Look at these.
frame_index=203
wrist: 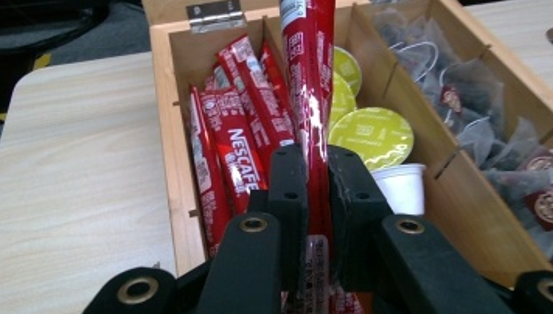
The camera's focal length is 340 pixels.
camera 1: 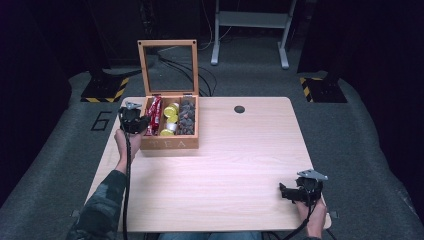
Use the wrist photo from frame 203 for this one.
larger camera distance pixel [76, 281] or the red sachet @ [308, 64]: Pixel [76, 281].
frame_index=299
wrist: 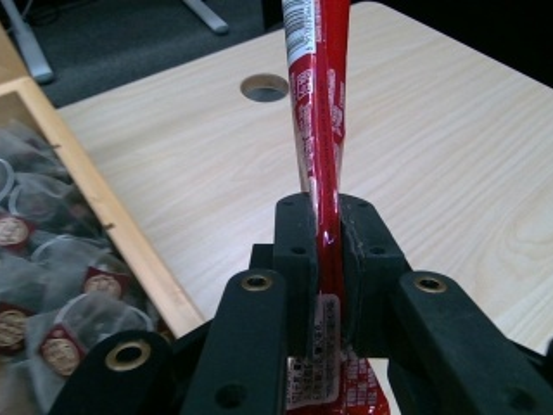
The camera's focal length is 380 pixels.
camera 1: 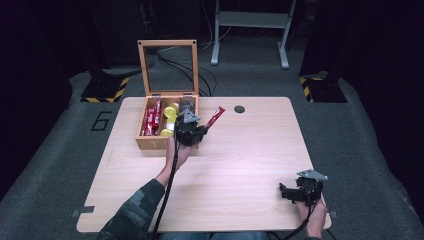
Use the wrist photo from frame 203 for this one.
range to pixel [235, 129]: 7 in.
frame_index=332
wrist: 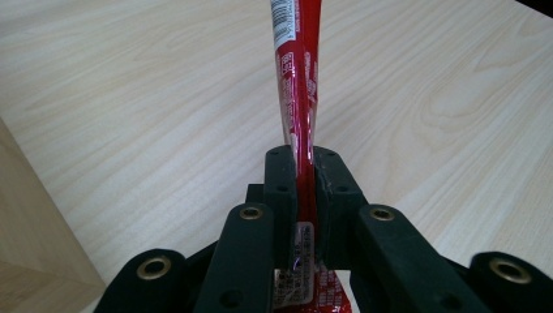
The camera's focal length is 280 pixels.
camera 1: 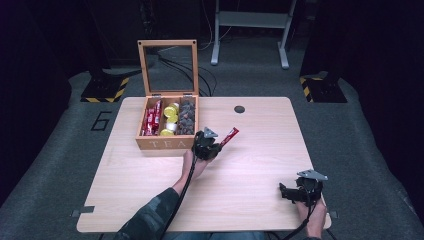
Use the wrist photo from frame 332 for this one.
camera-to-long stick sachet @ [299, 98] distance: 4 in.
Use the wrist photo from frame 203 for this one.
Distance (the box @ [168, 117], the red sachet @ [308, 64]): 4 in.
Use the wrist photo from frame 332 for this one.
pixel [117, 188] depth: 6 in.
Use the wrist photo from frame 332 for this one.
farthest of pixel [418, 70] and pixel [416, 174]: Pixel [418, 70].
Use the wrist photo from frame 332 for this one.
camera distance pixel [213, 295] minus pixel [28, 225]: -2 in.
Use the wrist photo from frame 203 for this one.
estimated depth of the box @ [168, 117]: 7 in.
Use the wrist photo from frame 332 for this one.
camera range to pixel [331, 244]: 3 in.
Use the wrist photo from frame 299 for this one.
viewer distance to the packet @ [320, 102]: 4 in.
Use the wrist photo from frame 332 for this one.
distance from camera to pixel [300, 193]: 4 in.
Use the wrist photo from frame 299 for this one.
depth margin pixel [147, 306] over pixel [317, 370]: 3 in.
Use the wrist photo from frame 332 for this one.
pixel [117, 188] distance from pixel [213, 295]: 5 in.
